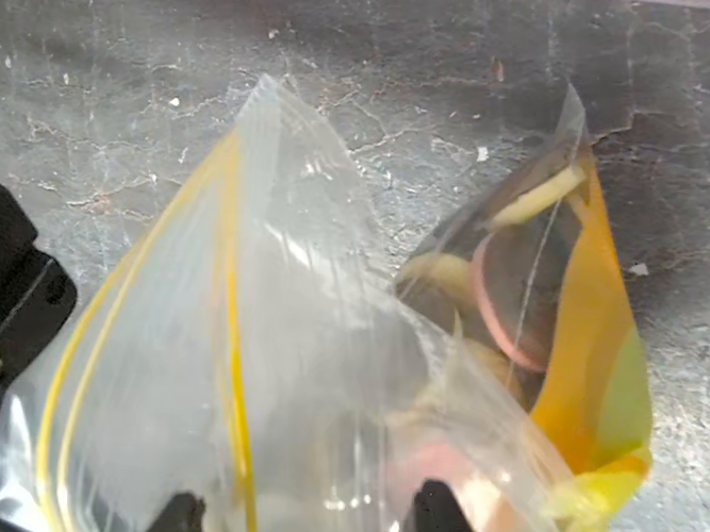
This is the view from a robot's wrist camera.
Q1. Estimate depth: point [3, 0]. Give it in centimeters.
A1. Around 33.1 cm.

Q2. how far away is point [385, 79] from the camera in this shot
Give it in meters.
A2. Around 0.236 m.

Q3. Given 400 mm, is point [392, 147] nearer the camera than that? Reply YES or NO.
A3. YES.

